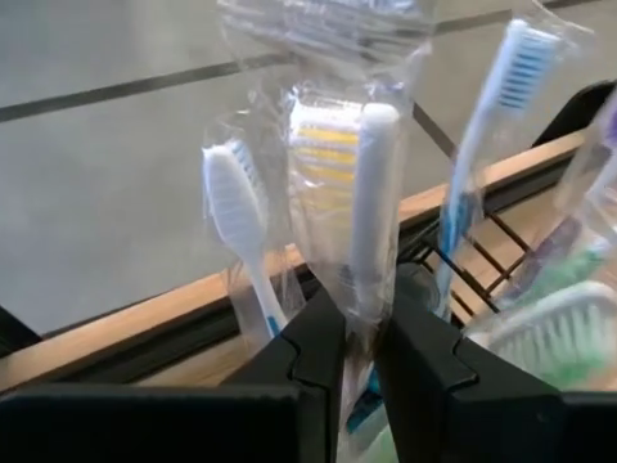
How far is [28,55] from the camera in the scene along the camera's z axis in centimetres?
160.7

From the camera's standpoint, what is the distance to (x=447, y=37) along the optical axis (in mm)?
2095

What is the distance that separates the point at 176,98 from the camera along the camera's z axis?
1.57m

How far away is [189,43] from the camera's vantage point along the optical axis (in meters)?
1.77

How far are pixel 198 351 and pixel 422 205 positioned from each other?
18.9cm

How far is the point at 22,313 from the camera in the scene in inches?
42.32

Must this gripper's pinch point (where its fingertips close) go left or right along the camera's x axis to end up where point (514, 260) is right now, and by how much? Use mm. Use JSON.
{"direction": "right", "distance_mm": 145}

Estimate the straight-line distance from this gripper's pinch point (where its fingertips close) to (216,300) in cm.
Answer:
15.9

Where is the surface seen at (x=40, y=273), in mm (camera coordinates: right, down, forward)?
(-728, 114, 1140)

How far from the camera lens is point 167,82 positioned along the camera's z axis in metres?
1.62

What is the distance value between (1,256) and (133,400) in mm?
1392

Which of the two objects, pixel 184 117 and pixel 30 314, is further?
pixel 184 117

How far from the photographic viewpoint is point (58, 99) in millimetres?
1501

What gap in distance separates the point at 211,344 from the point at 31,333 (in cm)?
10.7

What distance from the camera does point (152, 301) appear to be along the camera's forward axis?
25.2 cm

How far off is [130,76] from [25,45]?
0.44 metres

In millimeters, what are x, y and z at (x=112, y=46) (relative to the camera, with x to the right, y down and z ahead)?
(-790, -744, 1692)

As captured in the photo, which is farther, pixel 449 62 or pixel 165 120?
pixel 449 62

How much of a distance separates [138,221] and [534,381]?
1320mm

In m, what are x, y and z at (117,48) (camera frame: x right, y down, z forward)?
(-0.771, -0.741, 1.697)

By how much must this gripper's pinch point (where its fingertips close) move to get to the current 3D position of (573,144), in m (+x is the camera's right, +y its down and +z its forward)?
(0.233, -0.100, 0.268)

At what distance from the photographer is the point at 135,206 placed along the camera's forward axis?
1293 millimetres

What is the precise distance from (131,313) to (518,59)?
9.07 inches

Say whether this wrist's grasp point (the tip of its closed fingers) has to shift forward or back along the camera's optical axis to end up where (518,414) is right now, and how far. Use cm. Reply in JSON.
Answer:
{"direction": "back", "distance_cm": 6.8}

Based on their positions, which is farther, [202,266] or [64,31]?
[64,31]

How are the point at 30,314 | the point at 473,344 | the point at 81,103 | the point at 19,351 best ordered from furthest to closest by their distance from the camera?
the point at 81,103 → the point at 30,314 → the point at 19,351 → the point at 473,344

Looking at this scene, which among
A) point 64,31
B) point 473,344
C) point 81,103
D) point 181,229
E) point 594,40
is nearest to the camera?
point 473,344
